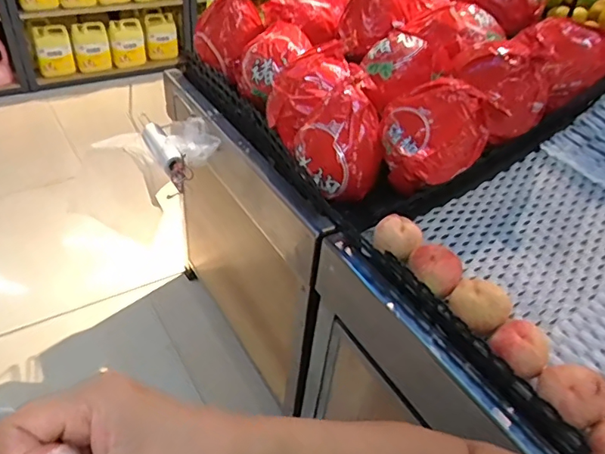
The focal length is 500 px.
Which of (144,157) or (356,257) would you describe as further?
(144,157)

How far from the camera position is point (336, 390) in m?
1.179

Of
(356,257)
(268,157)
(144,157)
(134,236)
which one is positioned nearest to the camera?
(356,257)

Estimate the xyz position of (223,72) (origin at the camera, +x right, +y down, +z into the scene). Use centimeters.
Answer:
(-21.5, -42.1, 137.0)

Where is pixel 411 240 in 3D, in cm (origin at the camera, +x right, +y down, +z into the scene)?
(18.5, 2.3, 85.8)

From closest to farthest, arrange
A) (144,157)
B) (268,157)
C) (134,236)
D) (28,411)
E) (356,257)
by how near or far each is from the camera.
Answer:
(28,411), (356,257), (268,157), (144,157), (134,236)

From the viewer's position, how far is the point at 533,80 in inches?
39.06

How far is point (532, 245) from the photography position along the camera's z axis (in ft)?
3.021

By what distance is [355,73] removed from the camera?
1003 millimetres

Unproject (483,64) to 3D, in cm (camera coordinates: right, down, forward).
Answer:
(35.6, -31.9, 99.0)

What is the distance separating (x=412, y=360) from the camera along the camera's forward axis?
2.722 ft

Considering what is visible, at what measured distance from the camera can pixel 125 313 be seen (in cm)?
190.9

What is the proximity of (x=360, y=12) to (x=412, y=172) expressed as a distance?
0.632m

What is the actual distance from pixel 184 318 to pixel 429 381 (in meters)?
1.255

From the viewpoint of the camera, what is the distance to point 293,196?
3.480 feet

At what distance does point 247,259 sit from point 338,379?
42.4 cm

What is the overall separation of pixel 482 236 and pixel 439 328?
22.8 cm

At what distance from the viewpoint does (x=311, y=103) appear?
1.078 m

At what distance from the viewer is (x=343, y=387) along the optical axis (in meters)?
1.140

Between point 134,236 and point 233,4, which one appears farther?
point 134,236

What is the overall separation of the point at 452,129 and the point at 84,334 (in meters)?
1.480

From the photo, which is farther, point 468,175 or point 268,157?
point 268,157

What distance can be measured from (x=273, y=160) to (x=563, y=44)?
691 mm
